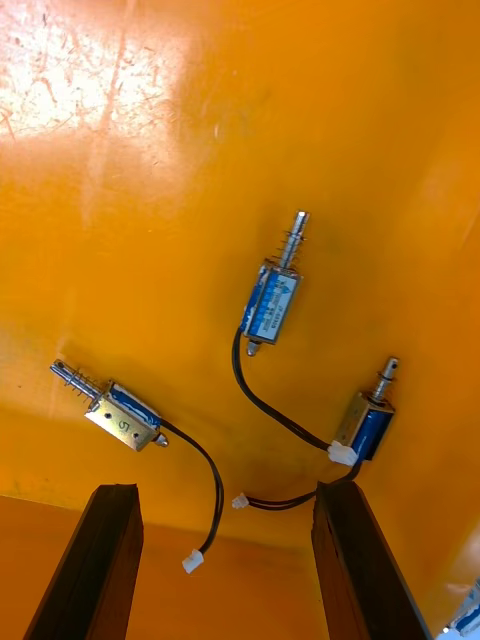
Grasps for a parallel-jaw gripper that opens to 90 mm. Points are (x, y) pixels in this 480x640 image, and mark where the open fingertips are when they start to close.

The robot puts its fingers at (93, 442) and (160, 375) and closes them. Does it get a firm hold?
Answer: Yes

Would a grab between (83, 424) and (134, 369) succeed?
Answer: Yes

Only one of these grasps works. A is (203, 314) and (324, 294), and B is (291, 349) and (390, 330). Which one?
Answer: A

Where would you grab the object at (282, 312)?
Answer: [[203, 344], [307, 330]]

